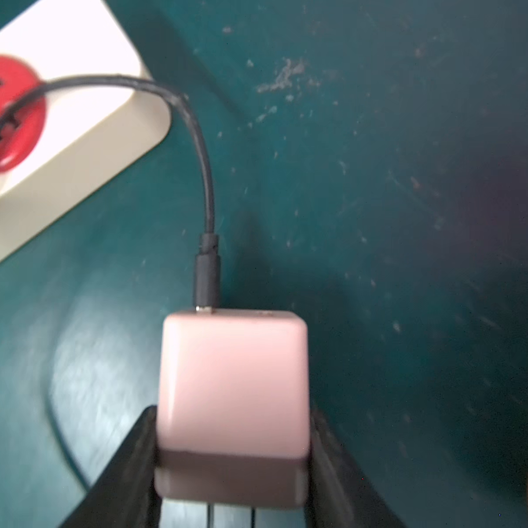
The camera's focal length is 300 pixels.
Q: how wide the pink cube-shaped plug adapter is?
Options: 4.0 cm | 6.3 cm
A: 4.0 cm
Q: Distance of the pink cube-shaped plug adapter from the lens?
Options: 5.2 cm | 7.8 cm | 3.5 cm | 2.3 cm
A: 7.8 cm
